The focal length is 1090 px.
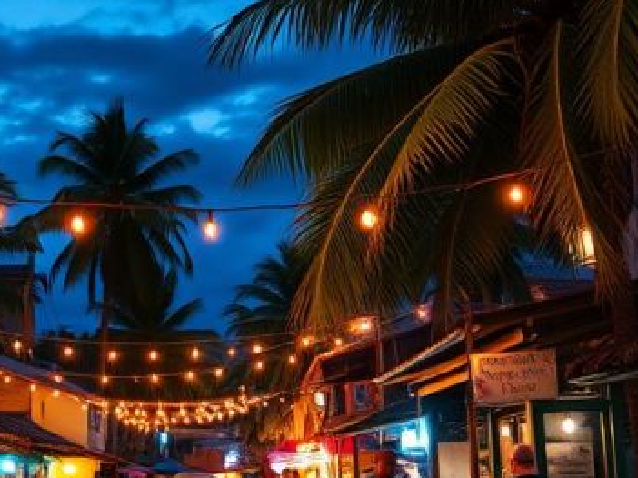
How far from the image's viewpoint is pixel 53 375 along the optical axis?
42.3 meters

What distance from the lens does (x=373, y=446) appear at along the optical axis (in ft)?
107

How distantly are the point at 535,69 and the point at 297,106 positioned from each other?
11.2 ft

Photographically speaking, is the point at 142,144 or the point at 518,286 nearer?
the point at 518,286

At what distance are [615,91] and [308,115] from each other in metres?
5.70

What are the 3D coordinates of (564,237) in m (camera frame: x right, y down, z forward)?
(2.43, -0.01, 11.14)

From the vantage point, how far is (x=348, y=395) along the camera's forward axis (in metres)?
35.3

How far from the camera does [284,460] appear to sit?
34.5m

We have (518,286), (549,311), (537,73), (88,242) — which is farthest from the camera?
(88,242)

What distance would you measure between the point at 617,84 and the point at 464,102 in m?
2.98

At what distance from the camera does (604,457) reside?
1620cm

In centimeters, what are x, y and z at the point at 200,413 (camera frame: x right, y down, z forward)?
(-494, 726, 4487)

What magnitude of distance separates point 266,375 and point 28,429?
1658 centimetres

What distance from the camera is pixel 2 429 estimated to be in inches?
929

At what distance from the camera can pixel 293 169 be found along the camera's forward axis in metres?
14.9

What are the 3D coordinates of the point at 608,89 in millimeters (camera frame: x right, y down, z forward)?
(2403, -1247, 9425)

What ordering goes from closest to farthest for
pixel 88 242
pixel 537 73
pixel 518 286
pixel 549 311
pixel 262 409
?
1. pixel 537 73
2. pixel 549 311
3. pixel 518 286
4. pixel 88 242
5. pixel 262 409

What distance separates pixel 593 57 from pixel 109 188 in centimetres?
3194

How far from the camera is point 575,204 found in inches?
401

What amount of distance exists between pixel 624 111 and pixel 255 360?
38840mm

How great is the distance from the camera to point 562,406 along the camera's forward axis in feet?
53.0

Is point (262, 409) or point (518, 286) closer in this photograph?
point (518, 286)
